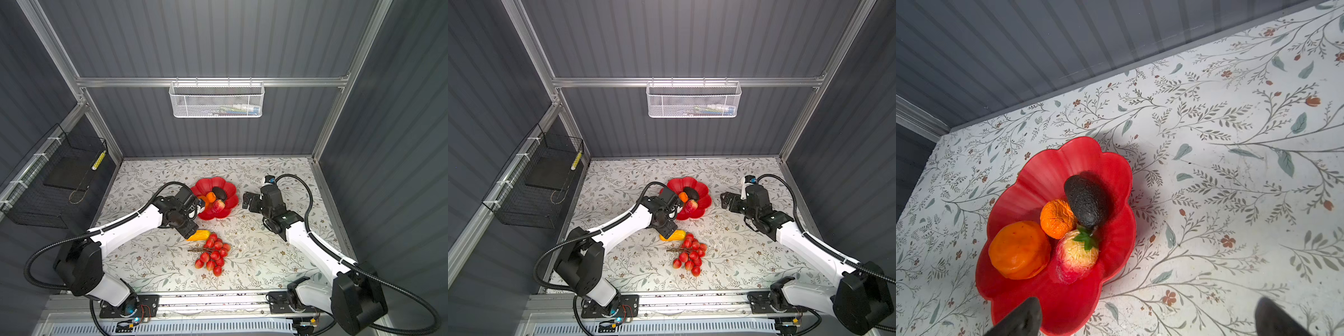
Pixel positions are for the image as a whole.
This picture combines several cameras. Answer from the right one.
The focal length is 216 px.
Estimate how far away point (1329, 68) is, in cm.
28.4
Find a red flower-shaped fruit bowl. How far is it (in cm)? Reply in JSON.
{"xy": [1051, 166], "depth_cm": 35.3}
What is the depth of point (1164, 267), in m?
0.261
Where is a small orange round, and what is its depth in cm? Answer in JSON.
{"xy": [1057, 218], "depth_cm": 30.0}
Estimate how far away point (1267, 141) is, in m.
0.275
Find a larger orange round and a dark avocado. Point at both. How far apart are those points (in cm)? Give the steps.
Larger orange round: at (1018, 249), depth: about 27.8 cm
Dark avocado: at (1087, 205), depth: about 28.1 cm
Offset in the image plane: about 10.2 cm
Depth offset = 28.1 - 27.8 = 0.3 cm
Total distance = sqrt(offset in the image plane^2 + depth offset^2) = sqrt(10.2^2 + 0.3^2) = 10.2 cm
